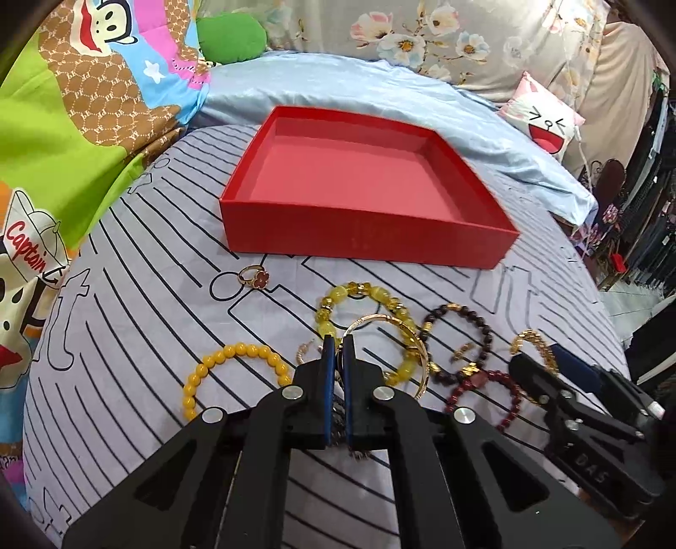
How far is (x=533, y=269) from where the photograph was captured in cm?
23.9

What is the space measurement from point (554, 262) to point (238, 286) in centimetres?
37.2

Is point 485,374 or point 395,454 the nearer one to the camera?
point 395,454

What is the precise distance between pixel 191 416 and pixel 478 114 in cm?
104.2

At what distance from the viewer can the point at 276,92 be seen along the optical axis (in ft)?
1.276

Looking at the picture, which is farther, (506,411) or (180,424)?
(506,411)

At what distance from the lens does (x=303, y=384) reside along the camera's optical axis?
0.079 m

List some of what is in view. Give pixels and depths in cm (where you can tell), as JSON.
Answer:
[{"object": "open box", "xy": [366, 235], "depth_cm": 17.9}, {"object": "ring", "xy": [254, 278]}]

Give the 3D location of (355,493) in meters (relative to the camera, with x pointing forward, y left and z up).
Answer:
(0.103, -0.009, -0.118)

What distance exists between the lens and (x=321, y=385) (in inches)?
3.06

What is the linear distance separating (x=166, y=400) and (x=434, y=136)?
425mm

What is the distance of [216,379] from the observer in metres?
0.131

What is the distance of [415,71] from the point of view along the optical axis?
3.010ft

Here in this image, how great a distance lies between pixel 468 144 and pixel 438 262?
41.4cm

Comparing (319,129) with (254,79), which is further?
(254,79)

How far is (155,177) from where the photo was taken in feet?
0.788

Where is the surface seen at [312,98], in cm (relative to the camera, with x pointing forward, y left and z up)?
(39.9, 4.7, 32.6)

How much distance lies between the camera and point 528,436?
126mm
